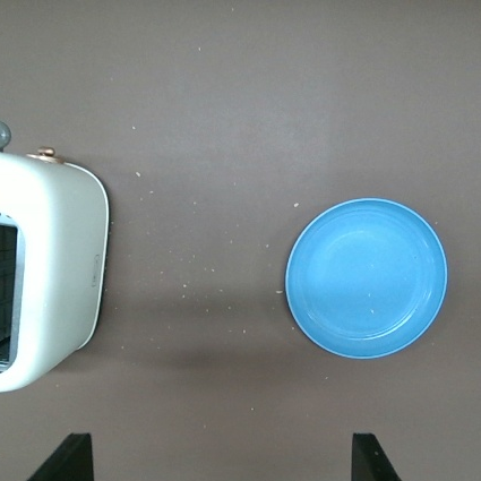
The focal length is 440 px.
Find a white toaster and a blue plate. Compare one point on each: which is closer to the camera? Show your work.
White toaster: at (56, 260), depth ≈ 40.1 cm
Blue plate: at (366, 277), depth ≈ 55.1 cm
Comparison: 40.1 < 55.1
Closer: white toaster
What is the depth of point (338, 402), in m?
0.584
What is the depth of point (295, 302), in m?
0.544
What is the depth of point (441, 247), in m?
0.556
